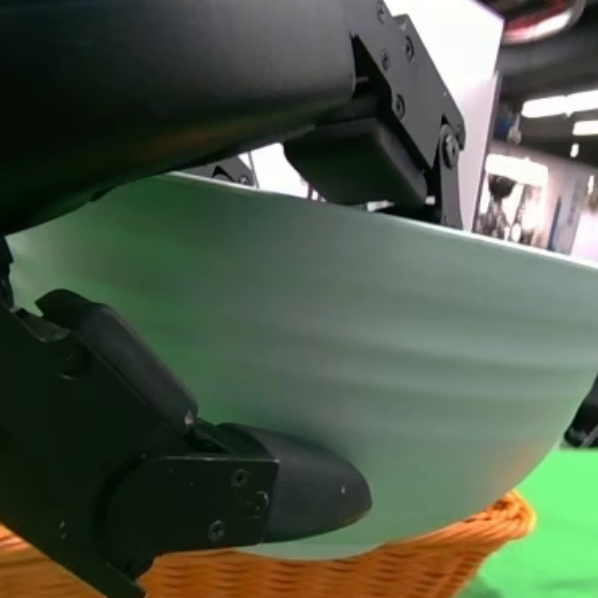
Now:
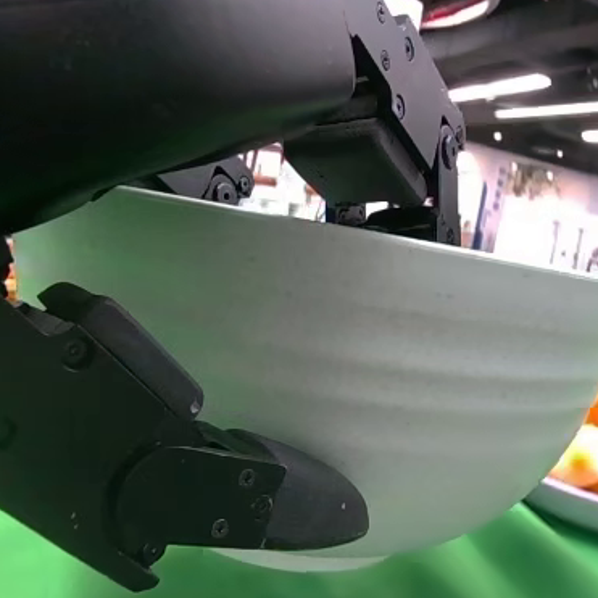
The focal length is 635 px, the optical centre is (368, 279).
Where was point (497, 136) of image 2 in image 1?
[574, 150]
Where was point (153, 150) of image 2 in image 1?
on the gripper
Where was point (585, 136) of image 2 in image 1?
out of view
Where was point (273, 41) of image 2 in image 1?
moved
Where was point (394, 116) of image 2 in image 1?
on the gripper
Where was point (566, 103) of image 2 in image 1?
out of view
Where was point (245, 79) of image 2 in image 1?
on the gripper
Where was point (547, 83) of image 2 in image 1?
out of view
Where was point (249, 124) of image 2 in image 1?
on the gripper
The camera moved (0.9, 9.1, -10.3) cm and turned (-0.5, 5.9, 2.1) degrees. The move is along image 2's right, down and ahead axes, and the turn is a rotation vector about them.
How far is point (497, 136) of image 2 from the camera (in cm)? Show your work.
In image 1: (574, 150)
Lens distortion: small
Corrected for the turn = (574, 150) rotated by (0.5, -5.9, -2.1) degrees = (499, 142)
Disparity in y = 142 - 136 = 6 px, too small to triangulate
Depth by eye ≈ 590.3 cm
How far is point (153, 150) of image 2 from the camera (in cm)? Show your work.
In image 1: it moves with the camera, so can't triangulate
Depth by eye ≈ 6.2 cm
